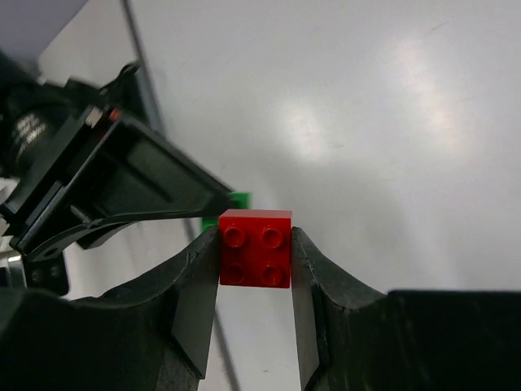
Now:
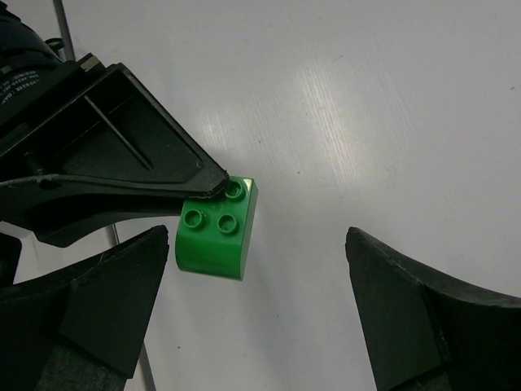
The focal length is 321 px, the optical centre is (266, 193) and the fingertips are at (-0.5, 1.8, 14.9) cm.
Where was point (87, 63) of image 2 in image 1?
[89, 117]
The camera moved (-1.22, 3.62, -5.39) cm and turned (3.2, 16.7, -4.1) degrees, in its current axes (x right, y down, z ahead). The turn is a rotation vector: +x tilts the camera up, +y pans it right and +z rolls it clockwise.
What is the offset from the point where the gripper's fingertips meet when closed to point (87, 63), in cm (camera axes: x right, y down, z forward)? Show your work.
Same point in image 1: (89, 117)
Lens distortion: small
Corrected for the turn = (89, 117) rotated by (-3.2, -16.7, 4.1) degrees = (-50, 101)
Disparity in x = -50 - 87 = -137 px
Pixels from centre = -50 - 266 = -316 px
Depth = (focal length * move right - pixels from centre * move ahead) / disparity = (321 * (-1.22) - (-316) * (-5.39)) / (-137) = (-391.62 - 1703.24) / (-137) = -2094.86 / (-137) = 15.3 cm
Right of the camera ≈ -8.7 cm
Down from the camera ≈ -6.3 cm
Offset = (right, down, depth) - fingertips = (-8.7, -6.3, 15.3) - (-0.5, 1.8, 14.9) = (-8.2, -8.1, 0.4) cm
Between the fingers? no
